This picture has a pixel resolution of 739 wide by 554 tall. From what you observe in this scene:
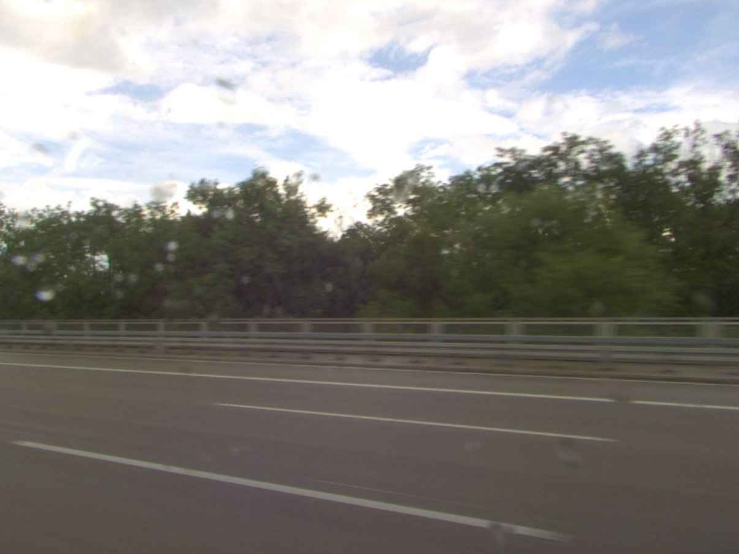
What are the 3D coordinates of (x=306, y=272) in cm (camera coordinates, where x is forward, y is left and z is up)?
(3661, 390, 25)

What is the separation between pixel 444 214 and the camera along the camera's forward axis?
127 ft

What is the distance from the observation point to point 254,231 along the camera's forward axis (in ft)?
120

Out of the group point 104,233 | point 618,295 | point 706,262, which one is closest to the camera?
point 618,295

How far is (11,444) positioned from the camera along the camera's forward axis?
673 centimetres

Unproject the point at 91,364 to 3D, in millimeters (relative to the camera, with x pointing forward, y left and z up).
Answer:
(18456, 8964, -2707)

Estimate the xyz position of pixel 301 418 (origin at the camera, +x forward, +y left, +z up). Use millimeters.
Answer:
(8908, 1028, -2059)

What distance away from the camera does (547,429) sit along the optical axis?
8220 millimetres

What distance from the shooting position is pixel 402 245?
3916 centimetres

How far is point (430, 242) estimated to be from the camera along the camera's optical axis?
34145 mm

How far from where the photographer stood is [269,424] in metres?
8.34

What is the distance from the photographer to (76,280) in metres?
28.6

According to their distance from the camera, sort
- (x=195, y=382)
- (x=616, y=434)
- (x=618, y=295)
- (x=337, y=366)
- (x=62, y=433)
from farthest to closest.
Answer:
1. (x=618, y=295)
2. (x=337, y=366)
3. (x=195, y=382)
4. (x=616, y=434)
5. (x=62, y=433)

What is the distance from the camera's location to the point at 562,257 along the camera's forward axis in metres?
26.2

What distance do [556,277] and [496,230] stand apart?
405 cm

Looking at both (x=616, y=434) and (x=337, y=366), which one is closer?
(x=616, y=434)

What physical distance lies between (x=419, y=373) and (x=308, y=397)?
555 cm

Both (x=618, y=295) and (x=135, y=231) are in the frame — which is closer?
(x=618, y=295)

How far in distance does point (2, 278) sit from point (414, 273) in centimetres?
2775

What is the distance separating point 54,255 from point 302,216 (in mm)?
15132

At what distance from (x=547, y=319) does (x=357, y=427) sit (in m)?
15.2

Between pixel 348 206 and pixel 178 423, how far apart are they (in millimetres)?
38648

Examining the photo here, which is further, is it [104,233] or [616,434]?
[104,233]
